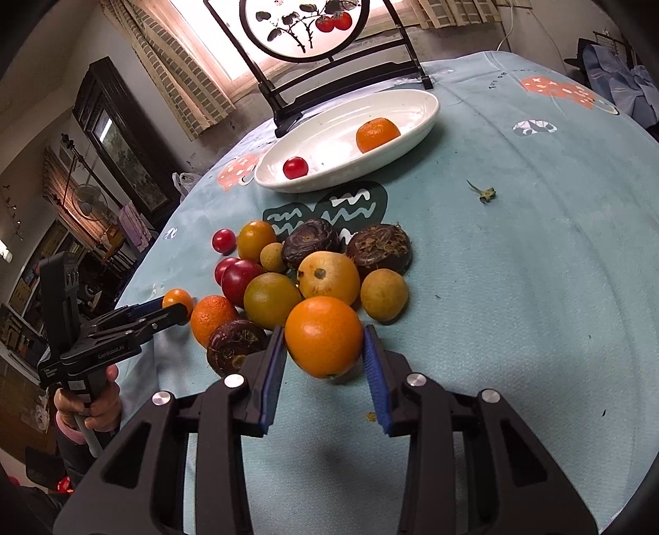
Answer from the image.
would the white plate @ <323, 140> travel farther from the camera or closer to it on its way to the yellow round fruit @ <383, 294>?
closer
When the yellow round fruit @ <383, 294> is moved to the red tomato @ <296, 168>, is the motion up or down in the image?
up
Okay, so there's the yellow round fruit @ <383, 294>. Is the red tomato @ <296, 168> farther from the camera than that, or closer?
farther
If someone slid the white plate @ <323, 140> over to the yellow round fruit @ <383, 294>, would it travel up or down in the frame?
down
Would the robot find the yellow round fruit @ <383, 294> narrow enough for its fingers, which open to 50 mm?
yes
